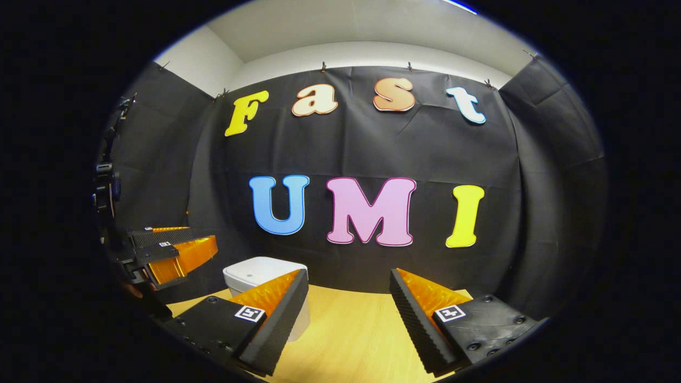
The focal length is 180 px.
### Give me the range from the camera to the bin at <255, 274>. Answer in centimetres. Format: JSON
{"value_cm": 36.5}

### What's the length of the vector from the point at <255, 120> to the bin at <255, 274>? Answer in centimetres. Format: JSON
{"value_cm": 78.4}

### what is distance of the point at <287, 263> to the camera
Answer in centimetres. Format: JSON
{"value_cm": 47.4}

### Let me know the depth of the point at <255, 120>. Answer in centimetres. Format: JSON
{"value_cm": 73.8}

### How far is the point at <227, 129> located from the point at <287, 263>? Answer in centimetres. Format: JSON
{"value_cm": 85.2}

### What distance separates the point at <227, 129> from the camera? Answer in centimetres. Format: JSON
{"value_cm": 75.8}

